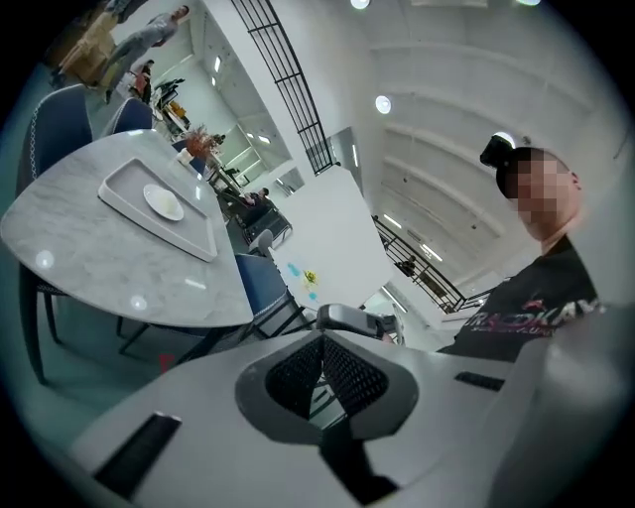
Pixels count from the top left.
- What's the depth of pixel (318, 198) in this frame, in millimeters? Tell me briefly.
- The depth of pixel (318, 198) is 3904 millimeters.
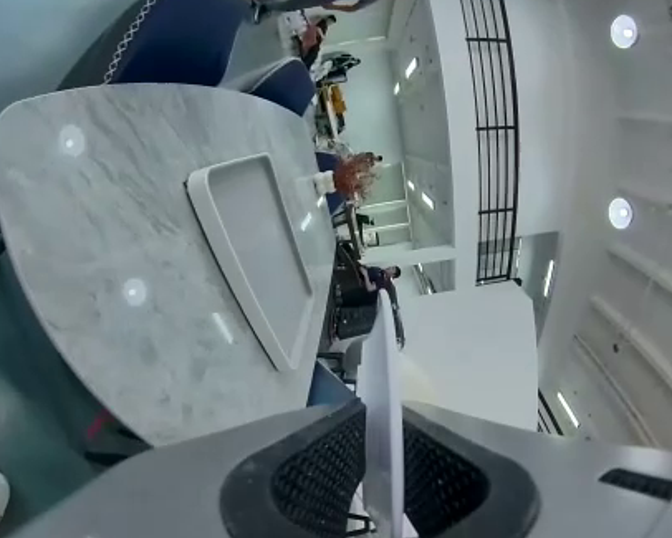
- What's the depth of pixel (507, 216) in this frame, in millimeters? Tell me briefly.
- The depth of pixel (507, 216) is 3827 millimeters.
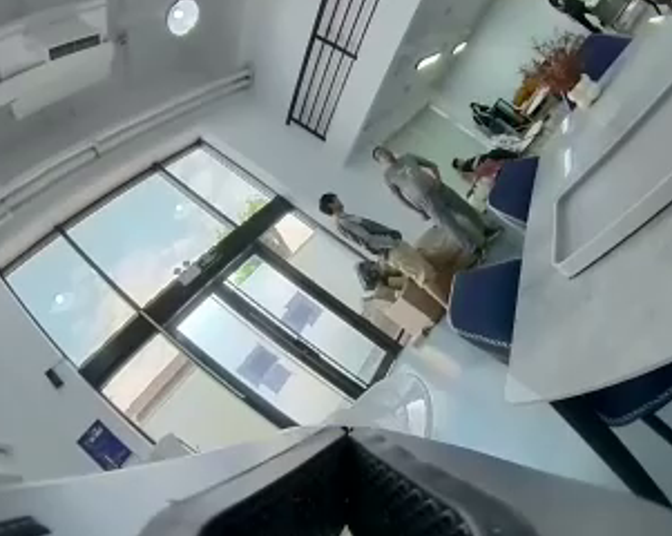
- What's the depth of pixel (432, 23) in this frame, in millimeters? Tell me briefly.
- The depth of pixel (432, 23) is 3937 millimeters.
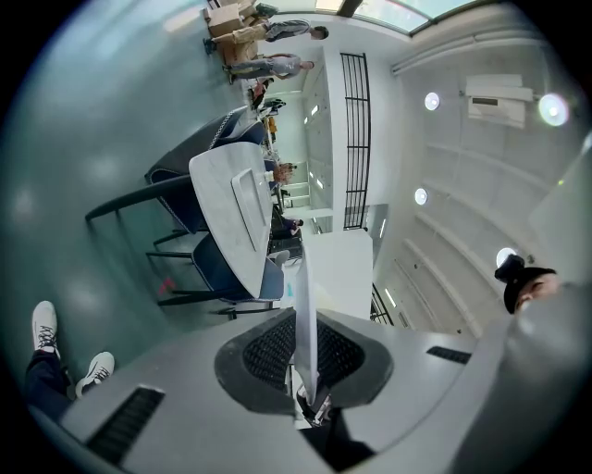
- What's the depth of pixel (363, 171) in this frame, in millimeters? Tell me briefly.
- The depth of pixel (363, 171) is 4060 millimeters.
